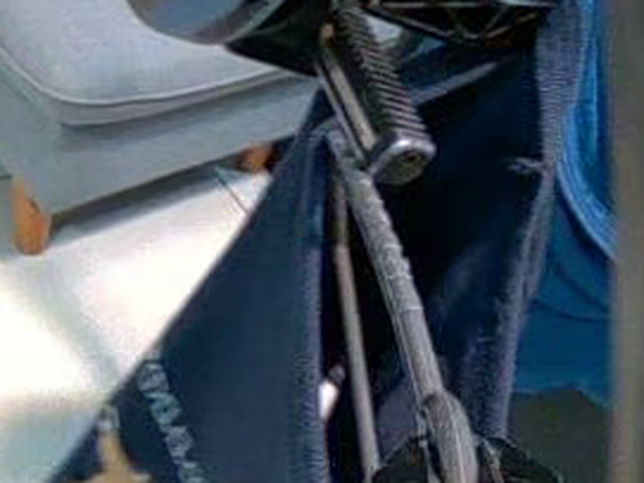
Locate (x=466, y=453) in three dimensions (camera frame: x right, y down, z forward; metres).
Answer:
(0.014, 0.021, 0.093)

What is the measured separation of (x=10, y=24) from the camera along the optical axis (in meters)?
0.86

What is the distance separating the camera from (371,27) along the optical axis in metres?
0.20

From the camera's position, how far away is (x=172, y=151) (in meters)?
0.98

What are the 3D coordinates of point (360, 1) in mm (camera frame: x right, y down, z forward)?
(8, -47, 195)

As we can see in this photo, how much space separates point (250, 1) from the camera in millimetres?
190

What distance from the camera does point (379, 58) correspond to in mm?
189

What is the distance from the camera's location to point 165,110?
0.90 m

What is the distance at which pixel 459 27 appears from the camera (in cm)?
20.0

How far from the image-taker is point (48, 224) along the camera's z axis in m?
1.10

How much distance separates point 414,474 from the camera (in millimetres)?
88
